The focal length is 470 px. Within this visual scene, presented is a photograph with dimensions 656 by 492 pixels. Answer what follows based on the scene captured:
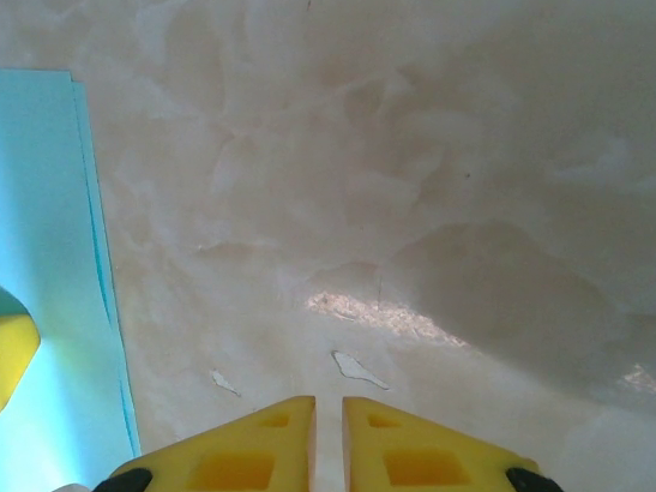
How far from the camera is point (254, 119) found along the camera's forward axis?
0.378 ft

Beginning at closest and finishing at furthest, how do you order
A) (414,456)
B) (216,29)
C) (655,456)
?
(414,456)
(655,456)
(216,29)

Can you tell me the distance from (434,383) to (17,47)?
16.8 centimetres

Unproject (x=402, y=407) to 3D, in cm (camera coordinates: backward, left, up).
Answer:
(-12.0, -1.9, -4.1)

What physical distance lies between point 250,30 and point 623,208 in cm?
8.6

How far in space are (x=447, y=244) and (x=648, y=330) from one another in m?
0.040

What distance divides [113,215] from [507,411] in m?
0.132

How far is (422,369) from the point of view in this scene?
0.113 meters

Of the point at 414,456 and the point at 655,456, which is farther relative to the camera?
the point at 655,456

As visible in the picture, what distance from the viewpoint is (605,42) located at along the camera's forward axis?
0.248 feet

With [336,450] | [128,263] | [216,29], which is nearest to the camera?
[216,29]

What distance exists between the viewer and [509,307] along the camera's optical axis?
0.098m

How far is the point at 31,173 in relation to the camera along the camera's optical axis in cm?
17.0

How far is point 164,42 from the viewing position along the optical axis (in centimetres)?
12.2

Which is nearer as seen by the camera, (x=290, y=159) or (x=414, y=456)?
(x=414, y=456)

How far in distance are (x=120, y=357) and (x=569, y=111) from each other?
170mm

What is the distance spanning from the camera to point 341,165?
0.107 metres

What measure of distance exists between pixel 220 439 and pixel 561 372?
0.069m

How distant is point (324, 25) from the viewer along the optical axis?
9.9 cm

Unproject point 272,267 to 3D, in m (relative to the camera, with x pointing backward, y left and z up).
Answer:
(-0.127, 0.015, -0.006)

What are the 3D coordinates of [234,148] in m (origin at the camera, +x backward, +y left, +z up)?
(-0.121, 0.024, 0.025)

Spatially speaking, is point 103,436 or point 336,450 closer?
point 336,450

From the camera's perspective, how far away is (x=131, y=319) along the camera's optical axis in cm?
17.0
